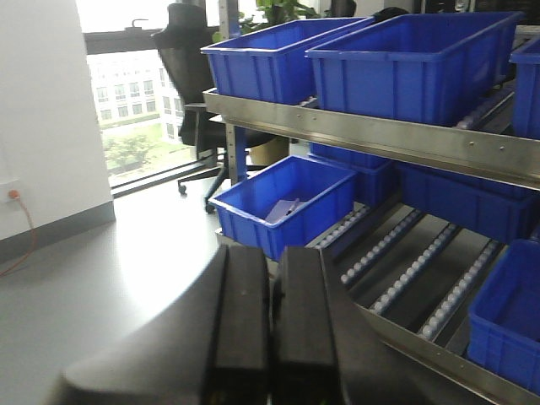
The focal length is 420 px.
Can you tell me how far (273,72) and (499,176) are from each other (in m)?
0.714

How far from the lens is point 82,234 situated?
2.076 meters

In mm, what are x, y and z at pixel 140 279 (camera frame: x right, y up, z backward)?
(-480, -376, -1665)

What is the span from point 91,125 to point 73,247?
23.11 inches

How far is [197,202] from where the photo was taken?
2.341m

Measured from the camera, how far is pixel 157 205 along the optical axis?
7.671 ft

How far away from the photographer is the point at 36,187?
6.194 ft

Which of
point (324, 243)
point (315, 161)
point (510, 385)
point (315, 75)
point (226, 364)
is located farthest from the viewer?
point (315, 161)

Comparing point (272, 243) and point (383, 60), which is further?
point (272, 243)

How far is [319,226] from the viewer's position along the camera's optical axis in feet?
4.719

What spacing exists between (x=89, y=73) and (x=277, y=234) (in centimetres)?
124.5

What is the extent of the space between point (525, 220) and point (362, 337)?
1357mm

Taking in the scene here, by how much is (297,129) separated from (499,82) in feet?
1.796

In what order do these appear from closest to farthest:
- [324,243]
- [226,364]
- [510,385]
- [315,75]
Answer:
[226,364]
[510,385]
[315,75]
[324,243]

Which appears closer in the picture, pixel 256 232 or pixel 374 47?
pixel 374 47

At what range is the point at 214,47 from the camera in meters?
1.356

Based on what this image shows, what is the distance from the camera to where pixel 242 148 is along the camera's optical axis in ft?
5.337

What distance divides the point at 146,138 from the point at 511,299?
2072 mm

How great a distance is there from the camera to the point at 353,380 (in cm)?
6.6

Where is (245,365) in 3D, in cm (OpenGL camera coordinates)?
(-0.3, -3.1, -7.1)

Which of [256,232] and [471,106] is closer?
[471,106]

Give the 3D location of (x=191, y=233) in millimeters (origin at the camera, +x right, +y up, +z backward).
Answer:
(-335, -231, -2002)

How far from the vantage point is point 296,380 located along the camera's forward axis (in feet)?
0.238
